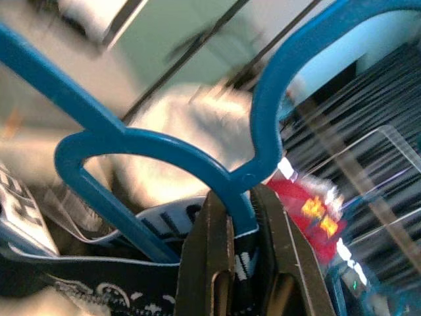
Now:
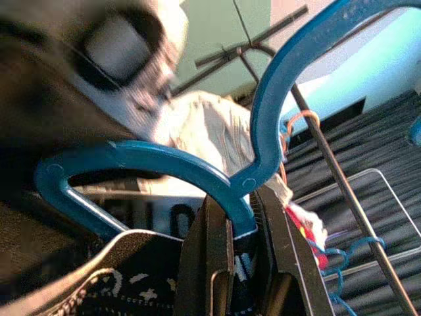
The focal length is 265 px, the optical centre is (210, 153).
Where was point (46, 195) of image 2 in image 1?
on the gripper
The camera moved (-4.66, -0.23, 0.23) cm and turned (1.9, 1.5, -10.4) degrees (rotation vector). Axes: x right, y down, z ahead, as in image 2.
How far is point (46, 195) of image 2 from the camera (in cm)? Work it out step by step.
In image 1: it moves with the camera, so can't triangulate
Depth ≈ 8.9 cm
